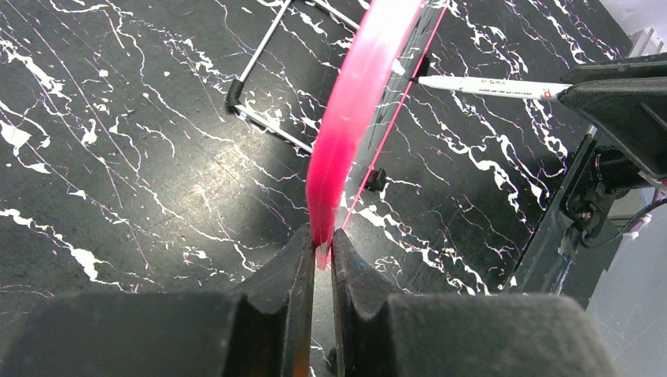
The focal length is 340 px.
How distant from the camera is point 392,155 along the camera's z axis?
0.36 m

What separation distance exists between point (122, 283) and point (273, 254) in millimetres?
122

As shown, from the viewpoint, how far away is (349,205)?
0.34 m

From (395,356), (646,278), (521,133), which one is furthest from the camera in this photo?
(646,278)

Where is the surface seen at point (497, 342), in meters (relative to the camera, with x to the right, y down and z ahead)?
(0.016, 0.014, 0.031)

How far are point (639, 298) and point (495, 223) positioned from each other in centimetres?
27.2

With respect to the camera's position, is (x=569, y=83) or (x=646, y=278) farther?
(x=646, y=278)

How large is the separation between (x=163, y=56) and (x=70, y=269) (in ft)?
0.63

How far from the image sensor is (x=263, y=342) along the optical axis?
0.146 ft

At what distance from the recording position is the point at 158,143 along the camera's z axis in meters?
0.29

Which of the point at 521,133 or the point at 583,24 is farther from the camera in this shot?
the point at 583,24

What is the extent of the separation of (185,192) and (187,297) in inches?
10.94

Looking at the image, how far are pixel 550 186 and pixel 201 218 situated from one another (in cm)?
42.7

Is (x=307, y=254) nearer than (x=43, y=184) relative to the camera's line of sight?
Yes

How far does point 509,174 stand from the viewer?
41.7 centimetres

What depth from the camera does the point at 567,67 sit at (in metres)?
0.48

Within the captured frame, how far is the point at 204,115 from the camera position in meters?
0.30

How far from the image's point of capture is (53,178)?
0.850 feet

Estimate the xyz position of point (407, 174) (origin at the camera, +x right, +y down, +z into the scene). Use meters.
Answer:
(0.086, -0.018, 0.367)

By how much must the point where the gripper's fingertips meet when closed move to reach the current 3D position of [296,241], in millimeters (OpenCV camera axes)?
(-9, 0, -26)

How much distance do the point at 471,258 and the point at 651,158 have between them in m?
0.20

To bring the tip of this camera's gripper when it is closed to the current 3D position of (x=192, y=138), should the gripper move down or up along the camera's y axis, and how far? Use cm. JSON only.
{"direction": "up", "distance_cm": 6.4}

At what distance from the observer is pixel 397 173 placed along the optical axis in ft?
1.19

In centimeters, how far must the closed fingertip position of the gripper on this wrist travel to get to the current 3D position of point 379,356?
11.4

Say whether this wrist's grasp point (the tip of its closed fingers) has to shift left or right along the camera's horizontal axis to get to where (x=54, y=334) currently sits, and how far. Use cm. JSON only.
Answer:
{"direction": "left", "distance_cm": 2.3}

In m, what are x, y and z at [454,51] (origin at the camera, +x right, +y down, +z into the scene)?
(0.155, -0.172, 0.413)

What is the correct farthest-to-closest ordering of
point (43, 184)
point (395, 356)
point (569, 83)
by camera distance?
point (43, 184) → point (569, 83) → point (395, 356)
